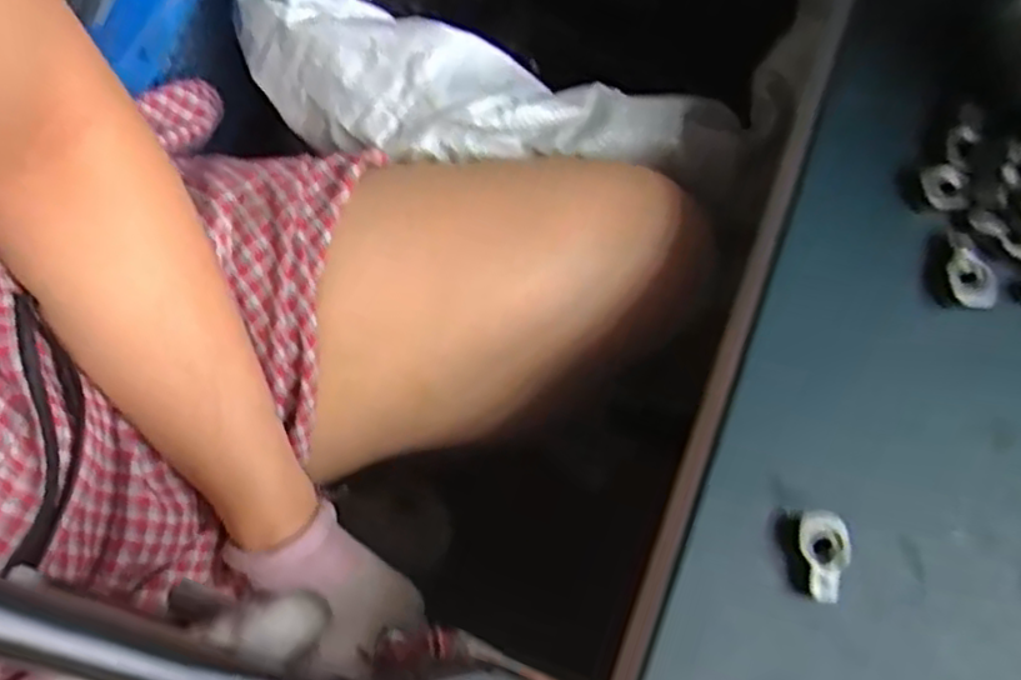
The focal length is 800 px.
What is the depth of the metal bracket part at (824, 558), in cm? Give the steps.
Opposite edges: (823, 511), (823, 604)
Real size ≈ 3.2 cm
Size in the image = 604 − 511 = 93 px
Distance from the camera = focal length × real size ÷ size in the image = 800 × 3.2 ÷ 93 = 27.5 cm
